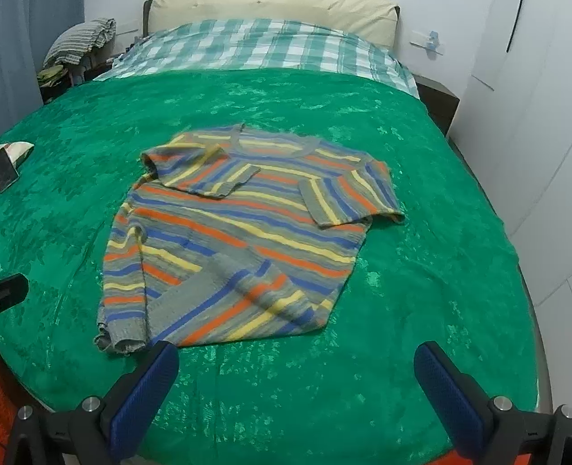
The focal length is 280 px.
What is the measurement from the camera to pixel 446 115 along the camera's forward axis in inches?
55.46

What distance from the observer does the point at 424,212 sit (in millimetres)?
426

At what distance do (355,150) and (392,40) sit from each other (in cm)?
137.9

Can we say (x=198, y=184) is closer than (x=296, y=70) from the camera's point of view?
Yes

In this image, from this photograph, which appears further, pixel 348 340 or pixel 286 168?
pixel 286 168

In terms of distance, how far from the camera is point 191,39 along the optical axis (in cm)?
128.0

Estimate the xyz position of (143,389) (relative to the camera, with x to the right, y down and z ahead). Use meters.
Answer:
(-0.048, 0.050, 0.073)

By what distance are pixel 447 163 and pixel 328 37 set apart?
3.847 feet

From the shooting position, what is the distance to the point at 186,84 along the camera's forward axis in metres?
0.865

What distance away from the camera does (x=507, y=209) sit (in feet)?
3.444

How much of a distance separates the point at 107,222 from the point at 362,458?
46.3cm

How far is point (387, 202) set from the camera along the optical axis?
41.3 cm

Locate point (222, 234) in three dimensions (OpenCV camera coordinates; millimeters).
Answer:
(-84, 2, 363)

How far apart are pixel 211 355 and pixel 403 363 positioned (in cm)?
20.8

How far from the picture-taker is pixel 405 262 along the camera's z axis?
0.352 m

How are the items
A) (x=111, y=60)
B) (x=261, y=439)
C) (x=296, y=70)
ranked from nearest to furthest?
(x=261, y=439) < (x=296, y=70) < (x=111, y=60)

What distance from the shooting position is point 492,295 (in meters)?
0.318

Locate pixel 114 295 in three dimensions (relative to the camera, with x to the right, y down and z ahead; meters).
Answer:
(-0.197, 0.066, 0.268)

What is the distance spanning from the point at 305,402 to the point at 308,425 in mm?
24

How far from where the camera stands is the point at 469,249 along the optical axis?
37.7 cm

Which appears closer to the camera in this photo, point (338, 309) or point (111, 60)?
point (338, 309)

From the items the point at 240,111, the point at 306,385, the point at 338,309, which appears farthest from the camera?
the point at 240,111
